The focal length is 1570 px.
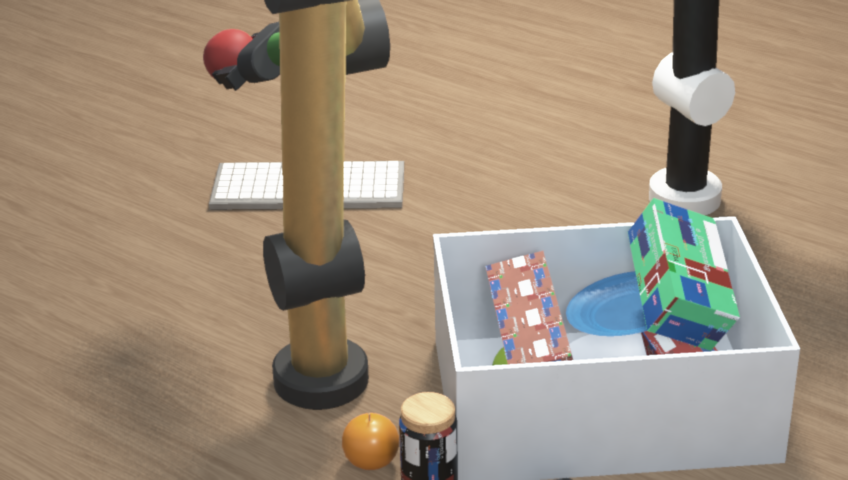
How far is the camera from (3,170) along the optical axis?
257.1 cm

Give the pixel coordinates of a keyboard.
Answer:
[267, 189]

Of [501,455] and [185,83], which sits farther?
[185,83]

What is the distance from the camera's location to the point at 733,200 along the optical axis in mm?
2444

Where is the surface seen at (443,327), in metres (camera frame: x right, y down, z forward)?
(0.024, 0.109, 1.964)

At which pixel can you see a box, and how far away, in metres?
[682, 275], 1.882 metres

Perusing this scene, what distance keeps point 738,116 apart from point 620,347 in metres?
0.74

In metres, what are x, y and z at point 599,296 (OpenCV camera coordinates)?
(0.229, 0.074, 2.049)

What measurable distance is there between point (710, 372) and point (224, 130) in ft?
3.73

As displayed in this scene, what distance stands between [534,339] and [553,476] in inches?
6.55

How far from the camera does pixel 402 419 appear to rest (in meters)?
1.81

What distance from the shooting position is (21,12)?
312.2 centimetres

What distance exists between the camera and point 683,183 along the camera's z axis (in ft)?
7.85

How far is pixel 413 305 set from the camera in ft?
7.26

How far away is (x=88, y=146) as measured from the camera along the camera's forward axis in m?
2.64

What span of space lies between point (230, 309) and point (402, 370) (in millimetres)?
287

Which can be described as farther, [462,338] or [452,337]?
[462,338]

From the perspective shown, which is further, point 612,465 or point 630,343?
point 630,343

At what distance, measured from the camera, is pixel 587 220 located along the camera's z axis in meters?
2.40
